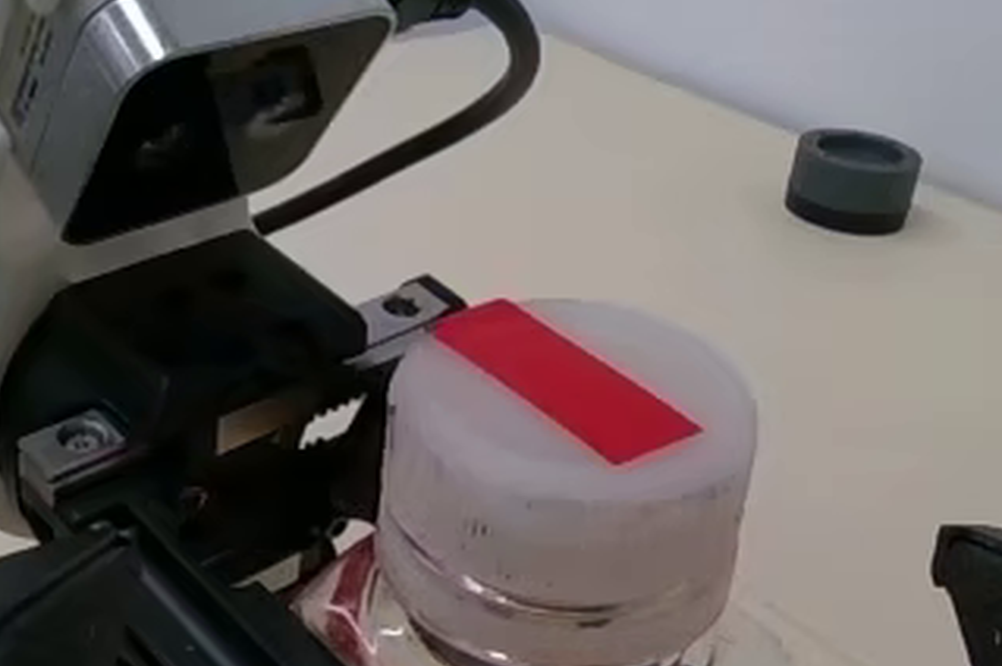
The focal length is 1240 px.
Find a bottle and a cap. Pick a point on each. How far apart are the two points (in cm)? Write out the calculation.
Bottle: pixel (532, 604), depth: about 12.8 cm
Cap: pixel (573, 441), depth: about 12.7 cm
Gap across the image: about 1.7 cm
Depth gap = 12.8 - 12.7 = 0.1 cm
Total distance = sqrt(gap across the image^2 + depth gap^2) = sqrt(1.7^2 + 0.1^2) = 1.7 cm
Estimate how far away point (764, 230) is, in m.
0.615
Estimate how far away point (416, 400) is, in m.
0.133
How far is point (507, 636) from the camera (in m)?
0.131
